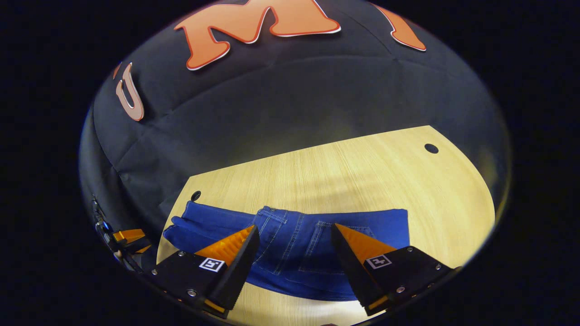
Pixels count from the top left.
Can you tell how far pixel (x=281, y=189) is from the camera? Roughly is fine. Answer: 39 cm
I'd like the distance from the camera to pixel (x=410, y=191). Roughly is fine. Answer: 25 cm
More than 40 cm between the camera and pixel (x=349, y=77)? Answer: nope
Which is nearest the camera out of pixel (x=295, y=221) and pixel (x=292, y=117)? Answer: pixel (x=295, y=221)
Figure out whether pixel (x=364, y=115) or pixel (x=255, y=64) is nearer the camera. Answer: pixel (x=255, y=64)
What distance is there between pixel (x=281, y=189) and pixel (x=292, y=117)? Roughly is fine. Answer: 23 cm
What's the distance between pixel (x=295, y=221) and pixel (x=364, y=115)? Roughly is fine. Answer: 38 cm
